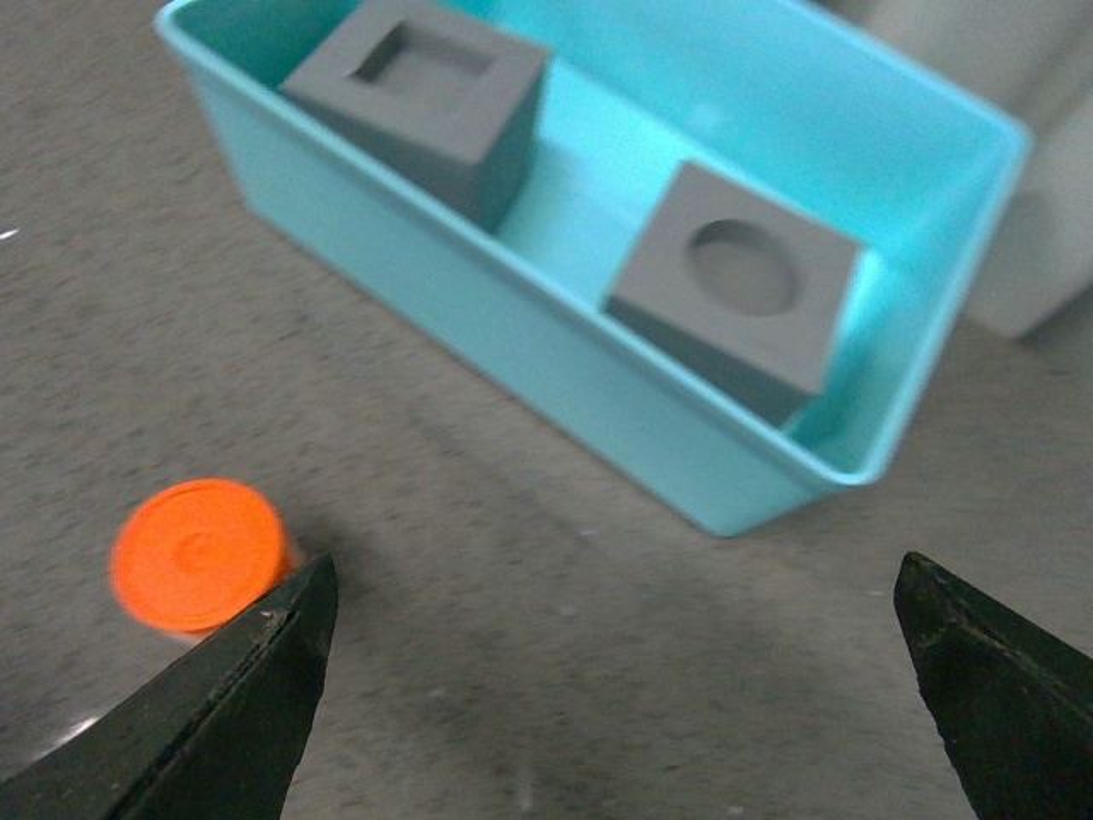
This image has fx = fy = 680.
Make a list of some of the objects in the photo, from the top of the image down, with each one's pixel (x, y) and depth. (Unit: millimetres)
gray block: [448, 99]; 310 mm
light blue bin: [791, 101]; 372 mm
gray block: [743, 289]; 287 mm
orange cylinder: [193, 556]; 195 mm

